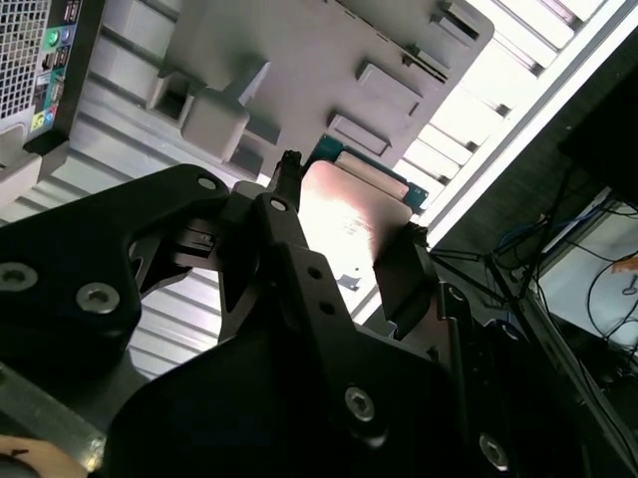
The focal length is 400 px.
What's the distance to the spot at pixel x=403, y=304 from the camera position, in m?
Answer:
0.132 meters
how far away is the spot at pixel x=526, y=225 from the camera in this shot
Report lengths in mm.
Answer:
1401 millimeters
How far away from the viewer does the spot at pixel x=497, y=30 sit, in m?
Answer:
0.312 meters
